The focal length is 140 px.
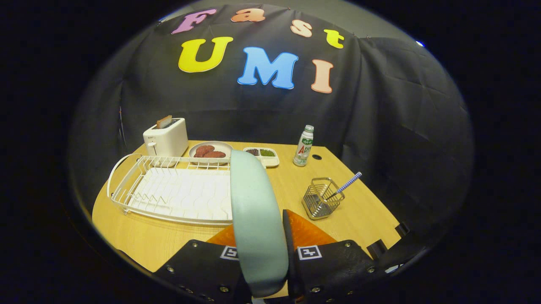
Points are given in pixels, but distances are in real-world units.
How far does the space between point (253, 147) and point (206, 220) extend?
48.3cm

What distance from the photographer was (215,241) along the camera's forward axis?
0.076 meters

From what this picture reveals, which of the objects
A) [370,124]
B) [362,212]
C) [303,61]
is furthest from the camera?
[370,124]

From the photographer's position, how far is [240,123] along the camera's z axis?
782mm

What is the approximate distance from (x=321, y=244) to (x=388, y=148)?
3.062 feet

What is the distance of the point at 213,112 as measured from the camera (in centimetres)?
70.2

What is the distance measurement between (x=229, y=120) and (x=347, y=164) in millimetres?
915

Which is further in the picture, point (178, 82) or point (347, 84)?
point (347, 84)

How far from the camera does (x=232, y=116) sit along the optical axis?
0.746 meters

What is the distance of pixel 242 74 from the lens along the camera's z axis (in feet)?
2.091

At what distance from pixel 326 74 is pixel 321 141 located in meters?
0.587

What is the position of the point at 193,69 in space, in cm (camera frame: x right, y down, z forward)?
(-45.6, -57.3, 51.8)

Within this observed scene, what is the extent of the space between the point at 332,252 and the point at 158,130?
577 mm

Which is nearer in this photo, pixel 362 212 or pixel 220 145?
pixel 362 212

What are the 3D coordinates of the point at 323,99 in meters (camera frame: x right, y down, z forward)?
(0.350, -0.472, 0.849)

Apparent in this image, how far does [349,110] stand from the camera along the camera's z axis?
923 millimetres

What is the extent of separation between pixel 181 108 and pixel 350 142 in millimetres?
1183

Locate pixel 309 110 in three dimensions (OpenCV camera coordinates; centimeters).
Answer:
(23.9, -36.2, 86.7)

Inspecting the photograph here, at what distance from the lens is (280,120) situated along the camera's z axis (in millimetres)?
848

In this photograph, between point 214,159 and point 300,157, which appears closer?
point 214,159

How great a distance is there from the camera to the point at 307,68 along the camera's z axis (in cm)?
71.4

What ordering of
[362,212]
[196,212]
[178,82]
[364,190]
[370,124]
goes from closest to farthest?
[196,212], [362,212], [364,190], [178,82], [370,124]

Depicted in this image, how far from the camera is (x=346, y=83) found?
81.9cm
